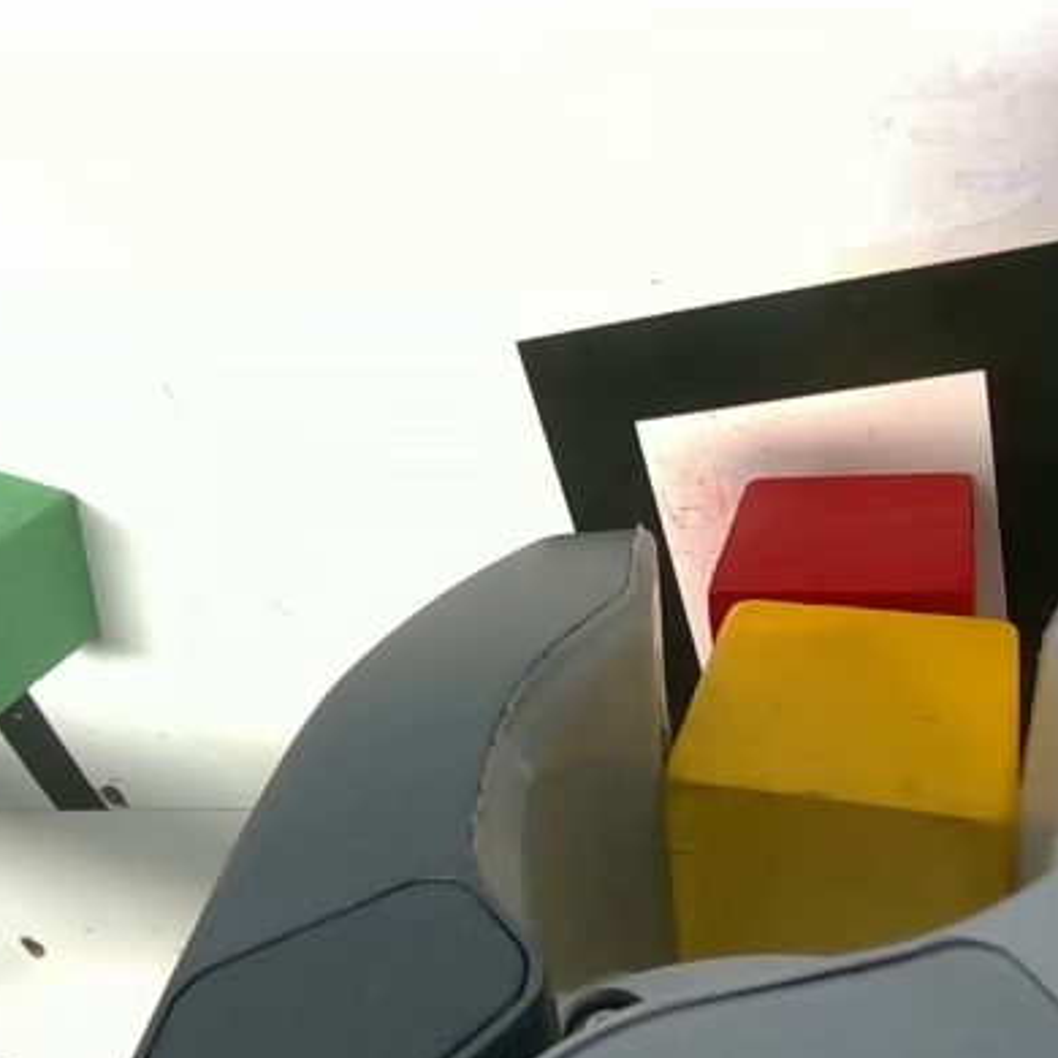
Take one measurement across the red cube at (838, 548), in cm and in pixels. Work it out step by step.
Real span ~ 4.0 cm
Edge pixels: (720, 560), (974, 536)
Span in the image = sqrt((974 - 720)**2 + (560 - 536)**2) = 255 px
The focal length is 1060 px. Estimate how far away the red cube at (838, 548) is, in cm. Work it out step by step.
Distance from the camera = focal length * real span / span in the image = 1060 * 4.0 / 255 = 16.6 cm
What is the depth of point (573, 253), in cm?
17.9
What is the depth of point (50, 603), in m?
0.240
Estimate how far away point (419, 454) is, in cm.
20.9
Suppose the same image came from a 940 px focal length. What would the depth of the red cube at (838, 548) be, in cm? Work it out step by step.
Distance from the camera = focal length * real span / span in the image = 940 * 4.0 / 255 = 14.7 cm
